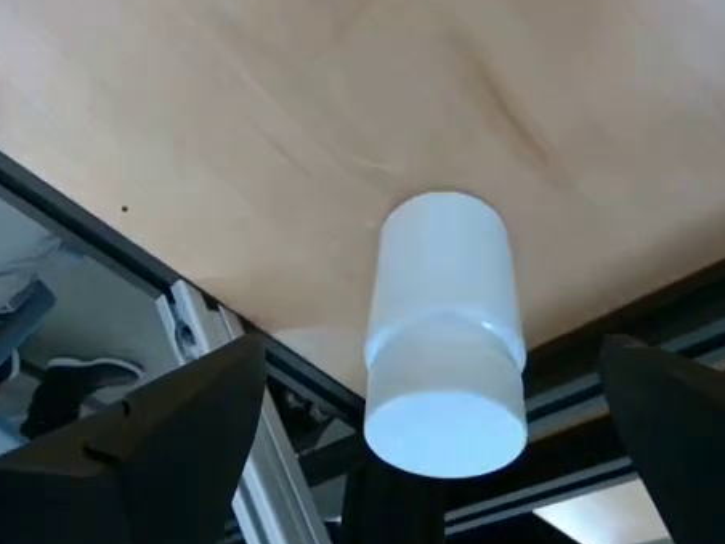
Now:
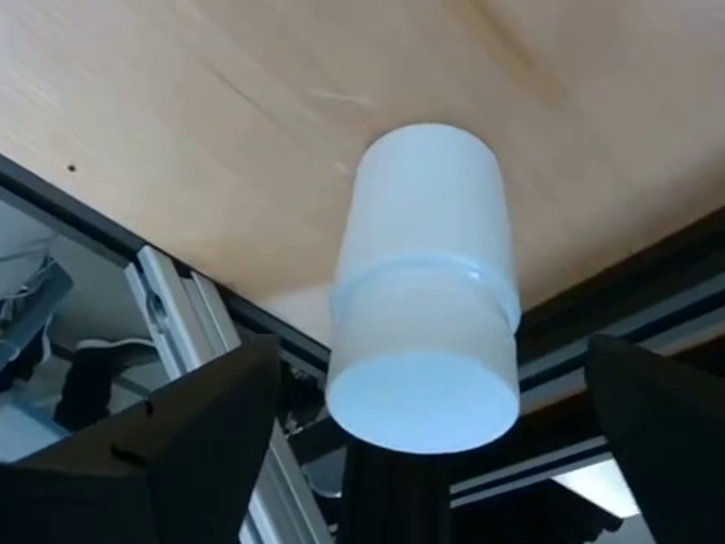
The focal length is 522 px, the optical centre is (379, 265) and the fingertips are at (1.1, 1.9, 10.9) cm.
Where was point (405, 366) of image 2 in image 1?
[430, 402]
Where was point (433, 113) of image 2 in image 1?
[451, 181]
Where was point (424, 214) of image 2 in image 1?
[445, 272]
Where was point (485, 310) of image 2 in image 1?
[496, 356]
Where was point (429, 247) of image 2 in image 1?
[450, 301]
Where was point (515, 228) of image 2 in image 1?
[515, 282]
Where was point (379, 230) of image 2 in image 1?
[407, 284]
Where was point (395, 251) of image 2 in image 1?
[420, 305]
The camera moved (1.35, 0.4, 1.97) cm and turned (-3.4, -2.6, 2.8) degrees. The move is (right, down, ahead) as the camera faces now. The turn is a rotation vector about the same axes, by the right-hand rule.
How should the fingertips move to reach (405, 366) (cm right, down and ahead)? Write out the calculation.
Match in image 1: (430, 402)
Lens distortion: small
Without the rotation = (430, 402) rotated by (3.4, 2.6, -2.8) degrees = (459, 367)
Shift in x = 459 − 405 = 54 px
Pixels from centre = 459 − 379 = 80 px
Depth = (focal length × move right − pixels from centre × move ahead) / shift = (522 × 1.35 − 80 × 1.97) / 54 = (704.7 − 157.6) / 54 = 547.1 / 54 = 10.1 cm
Right of the camera = (x − centre x) × depth / focal length = (405 − 379) × 10.1 / 522 = 0.5 cm
Down from the camera = (y − centre y) × depth / focal length = (366 − 265) × 10.1 / 522 = 2.0 cm
Offset = (right, down, depth) − fingertips = (0.5, 2.0, 10.1) − (1.1, 1.9, 10.9) = (-0.6, 0.1, -0.8) cm
Between the fingers? yes
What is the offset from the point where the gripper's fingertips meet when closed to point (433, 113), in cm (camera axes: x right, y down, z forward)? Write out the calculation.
Match in image 1: (451, 181)
Lens distortion: small
Without the rotation = (451, 181) rotated by (3.4, 2.6, -2.8) degrees = (471, 144)
Shift in x = 471 − 433 = 38 px
Pixels from centre = 471 − 379 = 92 px
Depth = (focal length × move right − pixels from centre × move ahead) / shift = (522 × 1.35 − 92 × 1.97) / 38 = (704.7 − 181.24) / 38 = 523.46 / 38 = 13.8 cm
Right of the camera = (x − centre x) × depth / focal length = (433 − 379) × 13.8 / 522 = 1.4 cm
Down from the camera = (y − centre y) × depth / focal length = (113 − 265) × 13.8 / 522 = -4.0 cm
Offset = (right, down, depth) − fingertips = (1.4, -4.0, 13.8) − (1.1, 1.9, 10.9) = (0.3, -5.9, 2.9) cm
Between the fingers? no
